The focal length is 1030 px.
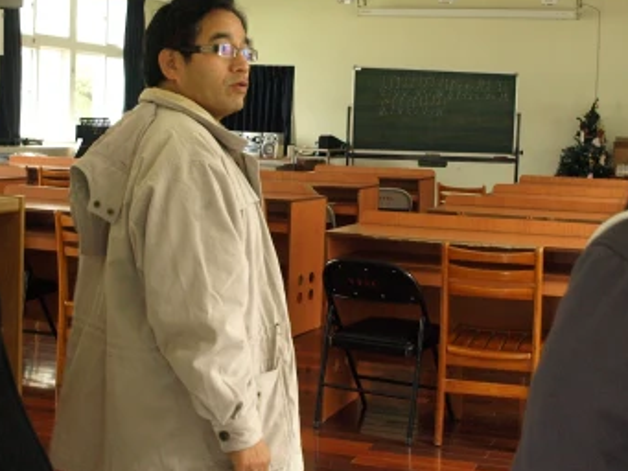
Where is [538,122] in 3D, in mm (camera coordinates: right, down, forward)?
(3161, -1589, 14280)

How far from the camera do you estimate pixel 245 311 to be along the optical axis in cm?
190

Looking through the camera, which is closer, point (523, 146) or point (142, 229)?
point (142, 229)

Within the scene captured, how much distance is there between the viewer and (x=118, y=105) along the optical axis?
14788mm

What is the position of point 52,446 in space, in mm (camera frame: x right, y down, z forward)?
(-502, 405, 2092)

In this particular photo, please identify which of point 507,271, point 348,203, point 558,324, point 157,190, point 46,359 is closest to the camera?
point 558,324

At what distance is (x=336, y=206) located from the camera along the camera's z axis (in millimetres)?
8059

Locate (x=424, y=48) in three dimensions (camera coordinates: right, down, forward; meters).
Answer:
(1.59, -2.69, 14.69)

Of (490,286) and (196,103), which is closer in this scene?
(196,103)

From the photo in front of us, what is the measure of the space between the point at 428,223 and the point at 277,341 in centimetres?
348

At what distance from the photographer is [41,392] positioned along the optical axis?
5047 mm

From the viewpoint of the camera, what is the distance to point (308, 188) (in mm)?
6966

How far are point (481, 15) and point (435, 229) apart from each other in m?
9.67

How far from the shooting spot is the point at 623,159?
41.9ft

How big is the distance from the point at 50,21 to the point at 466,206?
26.5 ft

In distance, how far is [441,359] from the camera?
14.4 ft

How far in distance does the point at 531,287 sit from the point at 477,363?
38 cm

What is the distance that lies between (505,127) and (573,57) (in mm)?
1359

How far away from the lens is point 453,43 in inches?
573

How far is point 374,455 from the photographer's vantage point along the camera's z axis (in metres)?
4.29

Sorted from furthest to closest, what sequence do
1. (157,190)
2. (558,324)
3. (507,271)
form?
1. (507,271)
2. (157,190)
3. (558,324)

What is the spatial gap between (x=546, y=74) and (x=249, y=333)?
12925 mm
